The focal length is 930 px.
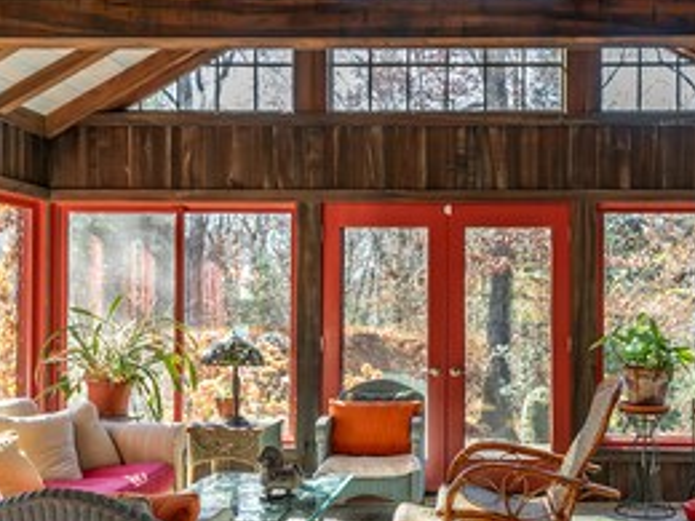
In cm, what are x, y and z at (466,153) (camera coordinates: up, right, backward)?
(78, 89, -677)

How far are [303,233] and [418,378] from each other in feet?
4.44

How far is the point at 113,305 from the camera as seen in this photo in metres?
7.01

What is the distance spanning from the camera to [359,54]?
6.91 meters

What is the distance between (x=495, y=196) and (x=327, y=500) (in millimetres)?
3090

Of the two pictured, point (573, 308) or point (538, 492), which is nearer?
point (538, 492)

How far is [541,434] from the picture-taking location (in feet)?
21.8

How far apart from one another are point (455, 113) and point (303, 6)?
2.21 meters

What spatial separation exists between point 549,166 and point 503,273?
0.85m

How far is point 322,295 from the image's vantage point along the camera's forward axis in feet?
22.6

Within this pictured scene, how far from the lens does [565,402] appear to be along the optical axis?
6569 millimetres

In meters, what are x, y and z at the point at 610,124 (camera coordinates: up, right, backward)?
(1.00, 1.94, -6.63)

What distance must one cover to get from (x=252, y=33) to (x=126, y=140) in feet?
8.43

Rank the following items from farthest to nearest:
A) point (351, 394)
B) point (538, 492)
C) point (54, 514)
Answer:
point (351, 394) > point (538, 492) > point (54, 514)

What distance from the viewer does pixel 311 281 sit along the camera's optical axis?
6891 millimetres

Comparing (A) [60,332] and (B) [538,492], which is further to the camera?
(A) [60,332]

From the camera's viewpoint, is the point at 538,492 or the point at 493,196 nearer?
the point at 538,492

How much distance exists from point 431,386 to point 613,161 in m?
2.11

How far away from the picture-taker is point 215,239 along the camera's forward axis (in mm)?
7080

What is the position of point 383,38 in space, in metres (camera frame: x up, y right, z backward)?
(1.14, 0.20, -4.82)

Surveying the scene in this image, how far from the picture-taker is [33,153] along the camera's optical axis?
7.05m

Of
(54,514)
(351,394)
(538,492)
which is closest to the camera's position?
(54,514)

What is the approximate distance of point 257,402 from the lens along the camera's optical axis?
6948 millimetres
